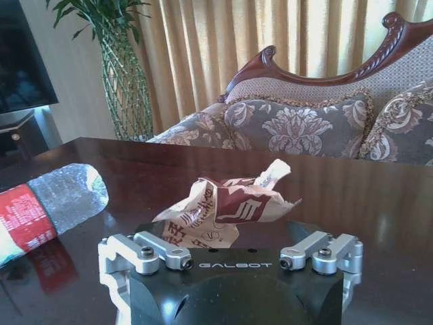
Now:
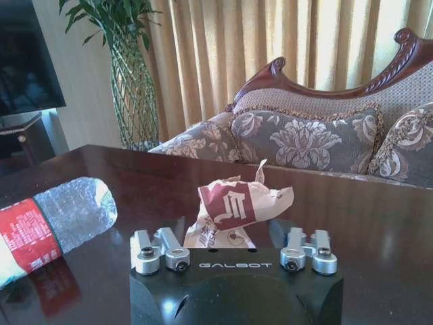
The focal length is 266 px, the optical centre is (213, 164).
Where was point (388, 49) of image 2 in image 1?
[376, 35]
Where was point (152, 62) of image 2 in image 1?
[143, 55]
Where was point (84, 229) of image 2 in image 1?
[77, 212]
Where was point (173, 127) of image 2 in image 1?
[167, 120]
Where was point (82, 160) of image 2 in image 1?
[76, 152]
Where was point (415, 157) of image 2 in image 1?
[404, 140]
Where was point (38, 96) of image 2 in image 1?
[30, 94]
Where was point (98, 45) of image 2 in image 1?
[88, 40]
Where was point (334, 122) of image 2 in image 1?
[325, 108]
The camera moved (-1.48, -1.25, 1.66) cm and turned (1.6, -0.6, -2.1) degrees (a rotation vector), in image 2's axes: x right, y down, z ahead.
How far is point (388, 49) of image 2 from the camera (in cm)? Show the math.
Same point in image 1: (376, 35)
Lens distortion: small
Corrected for the turn = (376, 35) rotated by (-1.6, 0.6, 2.1) degrees = (382, 49)
Parallax in x = 382 - 388 = -6 px, too small to triangulate
Depth by eye ≈ 160.6 cm
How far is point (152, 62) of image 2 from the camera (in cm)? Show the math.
Same point in image 1: (143, 55)
Lens distortion: small
Corrected for the turn = (143, 55) rotated by (-1.6, 0.6, 2.1) degrees = (151, 61)
Parallax in x = 151 - 152 = -1 px, too small to triangulate
Depth by eye ≈ 247.7 cm
